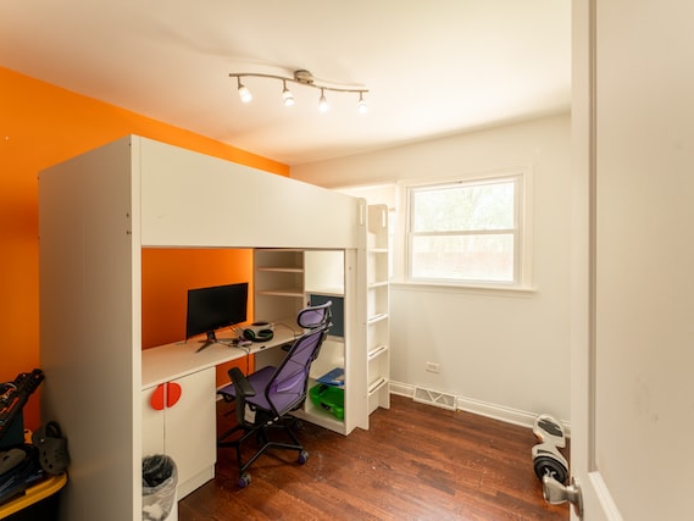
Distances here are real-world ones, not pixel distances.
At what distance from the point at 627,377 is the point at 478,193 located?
2.61 meters

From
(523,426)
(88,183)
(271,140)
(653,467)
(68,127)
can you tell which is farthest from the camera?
(271,140)

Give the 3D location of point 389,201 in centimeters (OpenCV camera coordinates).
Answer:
(49, -66, 327)

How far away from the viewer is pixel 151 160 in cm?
122

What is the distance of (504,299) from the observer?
8.58 ft

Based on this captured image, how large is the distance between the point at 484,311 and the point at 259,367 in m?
2.29

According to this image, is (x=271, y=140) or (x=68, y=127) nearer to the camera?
(x=68, y=127)

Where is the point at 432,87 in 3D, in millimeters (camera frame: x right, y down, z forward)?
(602, -1214, 2026)

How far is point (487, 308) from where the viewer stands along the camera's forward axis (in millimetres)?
2690

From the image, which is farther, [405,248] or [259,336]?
[405,248]

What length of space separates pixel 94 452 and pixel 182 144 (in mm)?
2406

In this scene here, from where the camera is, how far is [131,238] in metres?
1.16

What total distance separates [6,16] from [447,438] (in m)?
3.74

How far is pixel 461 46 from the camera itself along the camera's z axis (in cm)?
162

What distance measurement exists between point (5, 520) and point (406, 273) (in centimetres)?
296

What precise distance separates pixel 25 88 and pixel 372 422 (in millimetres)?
3511

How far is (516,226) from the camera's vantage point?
8.56 feet

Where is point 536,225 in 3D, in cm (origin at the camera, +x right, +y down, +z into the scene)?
(165, -31, 248)

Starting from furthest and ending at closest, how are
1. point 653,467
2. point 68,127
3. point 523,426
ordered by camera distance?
point 523,426 > point 68,127 > point 653,467

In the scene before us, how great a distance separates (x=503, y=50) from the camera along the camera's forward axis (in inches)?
64.6

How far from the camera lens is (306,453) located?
221 cm

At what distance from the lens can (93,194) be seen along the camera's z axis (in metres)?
1.35
